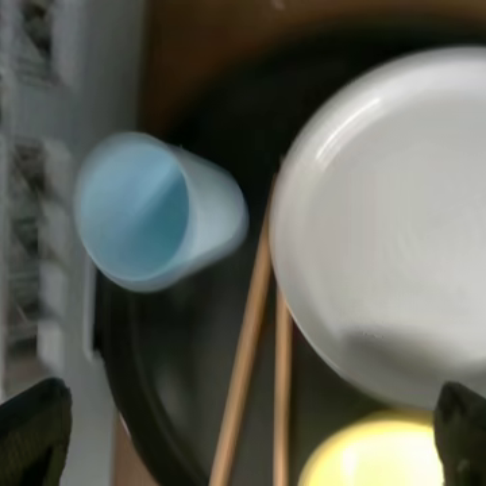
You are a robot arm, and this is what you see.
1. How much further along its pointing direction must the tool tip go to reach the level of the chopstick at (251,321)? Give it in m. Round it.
roughly 0.18 m
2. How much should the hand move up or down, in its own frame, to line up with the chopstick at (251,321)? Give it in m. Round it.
0.10 m down
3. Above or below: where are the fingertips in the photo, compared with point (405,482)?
above
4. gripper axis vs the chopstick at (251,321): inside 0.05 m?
no
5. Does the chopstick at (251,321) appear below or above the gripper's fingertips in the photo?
above
